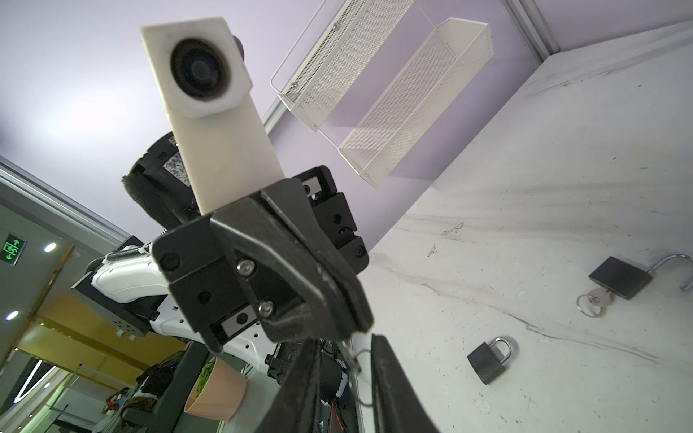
1. Give an estimate of the distance between the spot at (502, 219) and the spot at (206, 236). Answer in inches.
16.5 inches
2. So is the spot at (206, 236) further from the camera than 8.1 inches, would you say? Return a boolean.
false
3. Can you tell how far the spot at (502, 219) is from the camera, in inches?
15.2 inches
4. Measure the spot at (321, 88) to the spot at (579, 276), straight line. Answer in inches.
19.5 inches
5. Which is farther away in this picture, the spot at (579, 276) or the spot at (539, 62)?
the spot at (539, 62)
6. Which of these two is further from the camera: the spot at (305, 217), the spot at (321, 88)?
the spot at (321, 88)
7. How far away does the spot at (339, 409) sit from the point where this was shot, in inches?
16.1 inches
8. Distance of the spot at (539, 62) relative to the spot at (305, 217), in inches?
30.2 inches
